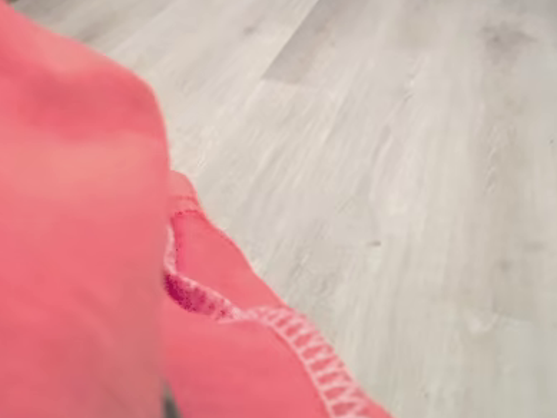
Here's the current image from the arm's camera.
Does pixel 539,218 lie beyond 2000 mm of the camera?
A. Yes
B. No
B
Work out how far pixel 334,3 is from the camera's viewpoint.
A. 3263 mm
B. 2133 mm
B
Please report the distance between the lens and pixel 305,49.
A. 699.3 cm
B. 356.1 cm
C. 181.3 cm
C
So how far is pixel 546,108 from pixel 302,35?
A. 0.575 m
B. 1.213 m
A
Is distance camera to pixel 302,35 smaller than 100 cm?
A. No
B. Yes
A
